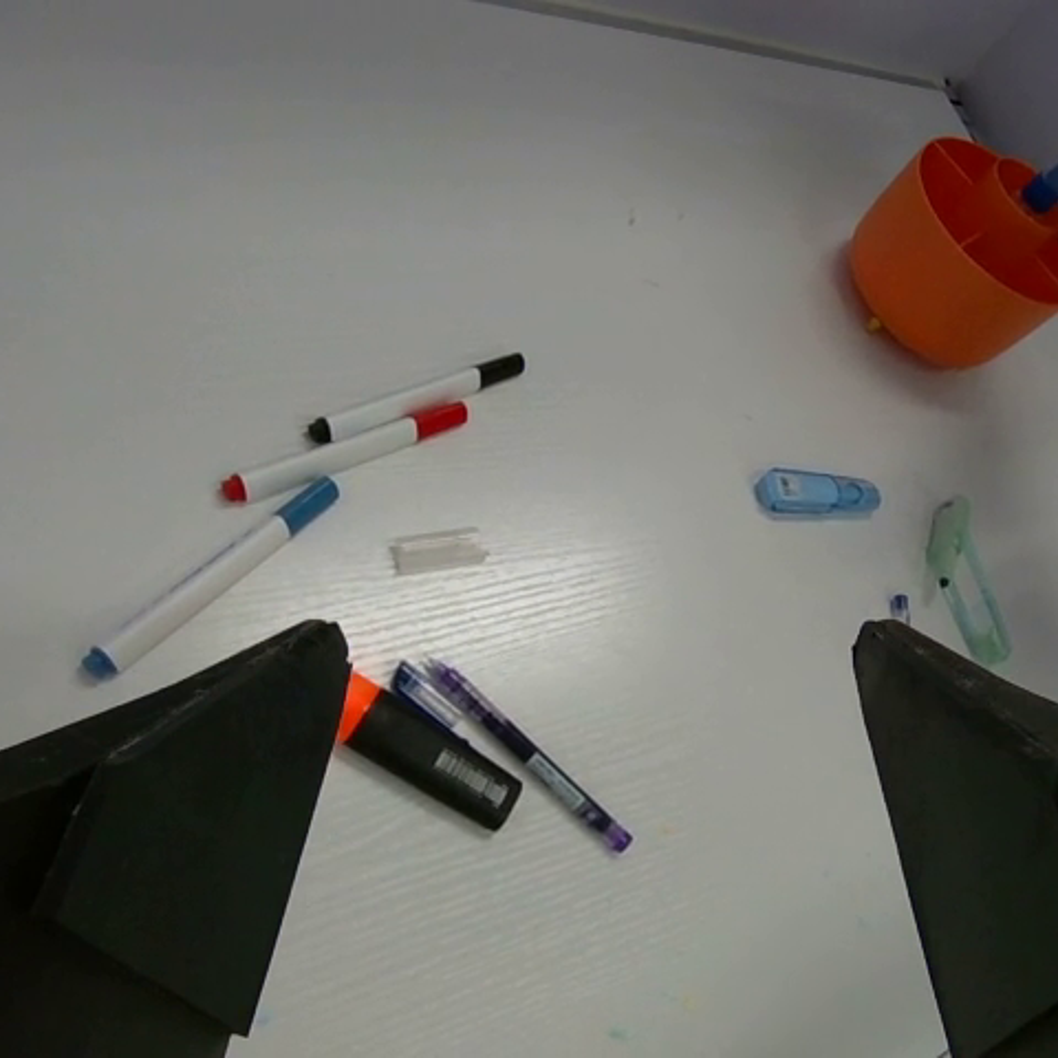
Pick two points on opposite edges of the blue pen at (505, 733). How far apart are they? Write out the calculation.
True size ≈ 12.0 cm
Opposite edges: (427, 659), (625, 847)
Apparent size = √((625 − 427)² + (847 − 659)²) = 273 px
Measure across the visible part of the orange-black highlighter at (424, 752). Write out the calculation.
True size ≈ 2.6 cm
Opposite edges: (408, 781), (442, 724)
Apparent size = √((442 − 408)² + (781 − 724)²) = 66 px
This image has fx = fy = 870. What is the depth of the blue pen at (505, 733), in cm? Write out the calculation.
Depth = focal length × true size / apparent size = 870 × 12.0 / 273 = 38.2 cm
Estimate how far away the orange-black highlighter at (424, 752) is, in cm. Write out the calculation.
Depth = focal length × true size / apparent size = 870 × 2.6 / 66 = 34.3 cm
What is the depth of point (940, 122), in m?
0.818
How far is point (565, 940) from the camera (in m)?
0.355
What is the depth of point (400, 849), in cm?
34.2
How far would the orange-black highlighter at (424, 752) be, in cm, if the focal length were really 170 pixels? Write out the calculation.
Depth = focal length × true size / apparent size = 170 × 2.6 / 66 = 6.7 cm
